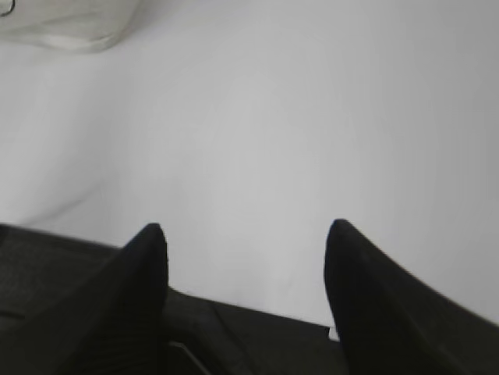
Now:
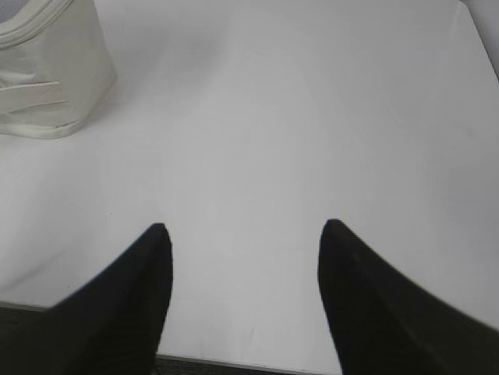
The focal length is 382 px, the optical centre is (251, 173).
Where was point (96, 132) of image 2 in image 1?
[133, 49]
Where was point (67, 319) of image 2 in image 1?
on the gripper
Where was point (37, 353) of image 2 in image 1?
on the gripper
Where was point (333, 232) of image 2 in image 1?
on the gripper
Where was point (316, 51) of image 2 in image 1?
out of view
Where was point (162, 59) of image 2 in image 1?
out of view
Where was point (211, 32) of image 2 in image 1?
out of view
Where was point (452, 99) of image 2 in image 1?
out of view
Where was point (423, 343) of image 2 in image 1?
on the gripper
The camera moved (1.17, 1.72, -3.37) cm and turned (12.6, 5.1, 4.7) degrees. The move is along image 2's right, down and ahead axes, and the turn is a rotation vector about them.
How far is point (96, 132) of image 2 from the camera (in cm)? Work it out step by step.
In image 1: (133, 49)
Lens distortion: small
With the camera's turn undone = (133, 49) rotated by (-12.6, -5.1, -4.7) degrees = (94, 146)
Disparity in y = 146 − 132 = 14 px
Pixels from centre = 146 − 173 = -27 px
Depth = (focal length × move down − pixels from centre × move ahead) ÷ disparity = (382 × 1.72 − (-27) × (-3.37)) ÷ 14 = (657.04 − 90.99) ÷ 14 = 566.05 ÷ 14 = 40.4 cm
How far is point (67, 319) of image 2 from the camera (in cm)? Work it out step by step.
In image 1: it moves with the camera, so can't triangulate
Depth by eye ≈ 7.1 cm
